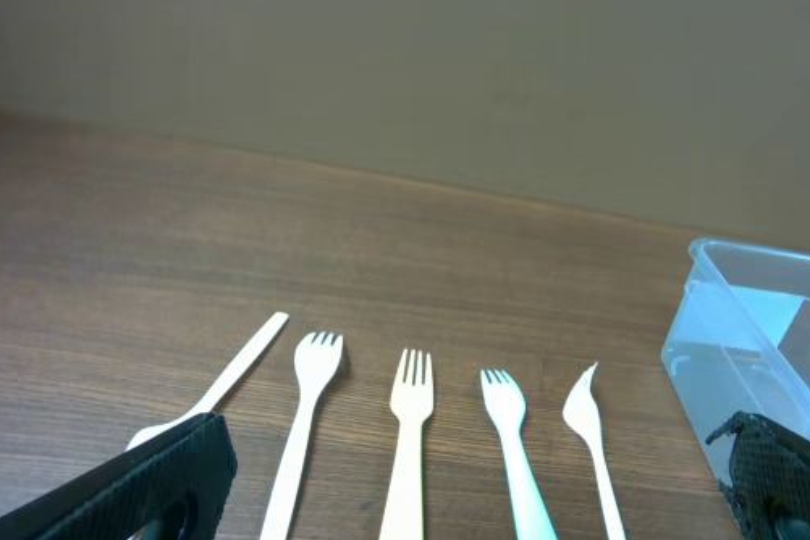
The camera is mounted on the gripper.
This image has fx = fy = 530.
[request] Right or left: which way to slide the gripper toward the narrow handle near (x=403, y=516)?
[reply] left
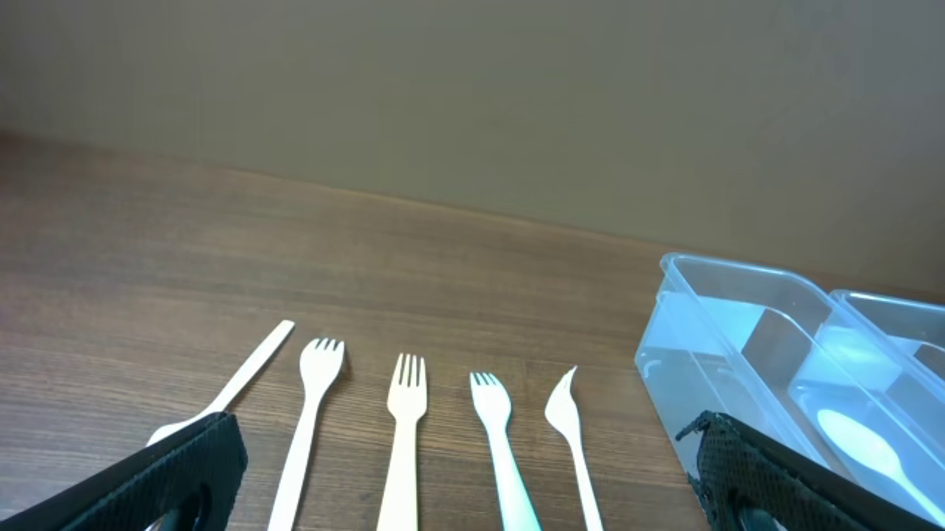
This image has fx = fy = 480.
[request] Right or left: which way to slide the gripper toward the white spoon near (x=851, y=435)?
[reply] right
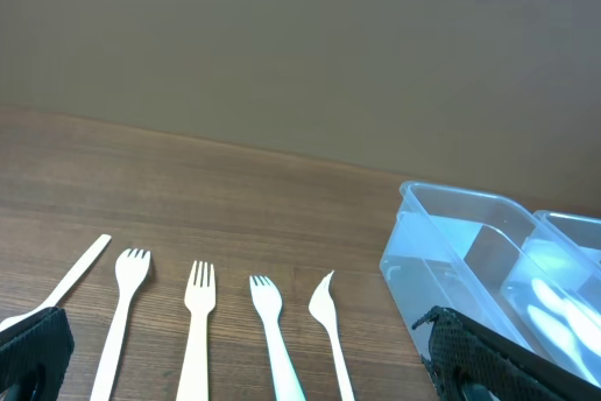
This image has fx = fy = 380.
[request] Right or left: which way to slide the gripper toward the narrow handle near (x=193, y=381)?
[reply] left
